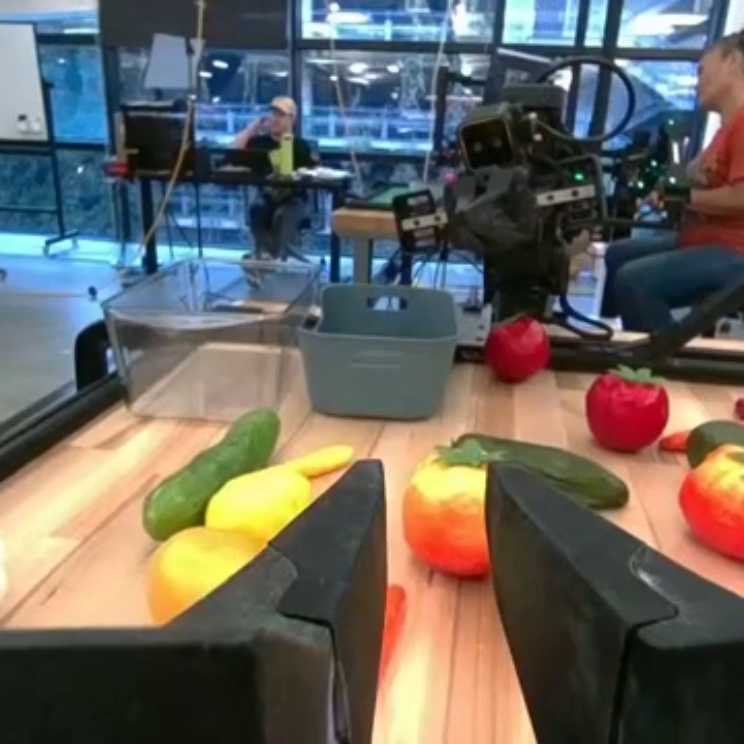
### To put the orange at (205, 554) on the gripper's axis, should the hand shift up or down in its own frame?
down

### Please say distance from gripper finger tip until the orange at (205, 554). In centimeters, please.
23.3

